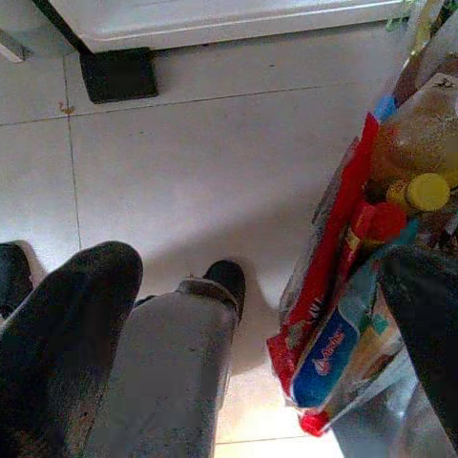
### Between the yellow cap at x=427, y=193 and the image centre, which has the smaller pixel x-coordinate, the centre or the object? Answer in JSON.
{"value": "the centre"}

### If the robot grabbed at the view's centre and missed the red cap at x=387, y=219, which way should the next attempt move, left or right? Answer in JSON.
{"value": "right"}

